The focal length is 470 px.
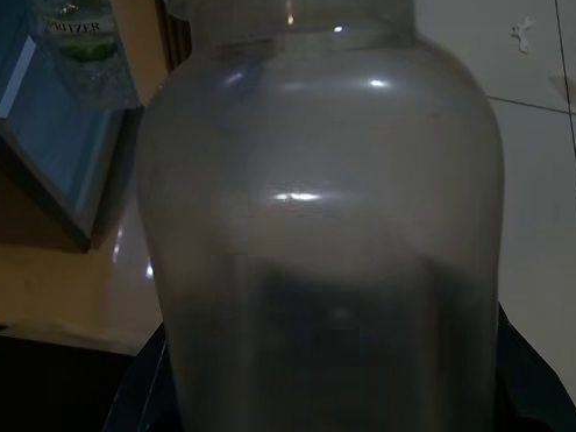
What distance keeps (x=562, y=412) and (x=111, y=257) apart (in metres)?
0.70

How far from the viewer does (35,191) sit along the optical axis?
1.608ft

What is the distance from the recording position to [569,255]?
2.603 ft

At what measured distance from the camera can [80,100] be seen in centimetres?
40.6

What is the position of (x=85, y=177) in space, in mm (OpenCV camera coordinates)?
(-273, -52, 631)

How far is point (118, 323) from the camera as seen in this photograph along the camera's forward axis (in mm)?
665

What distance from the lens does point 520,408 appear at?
64mm

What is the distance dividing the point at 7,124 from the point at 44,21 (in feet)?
0.48

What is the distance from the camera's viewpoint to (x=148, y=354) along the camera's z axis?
0.08 metres

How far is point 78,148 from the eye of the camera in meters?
0.60

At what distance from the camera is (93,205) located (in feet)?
2.19

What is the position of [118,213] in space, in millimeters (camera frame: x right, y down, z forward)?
(-262, -4, 723)

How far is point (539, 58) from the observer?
93.6 centimetres

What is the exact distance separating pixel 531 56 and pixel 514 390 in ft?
3.42

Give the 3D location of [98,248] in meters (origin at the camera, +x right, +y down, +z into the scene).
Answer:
(-0.282, 0.048, 0.700)
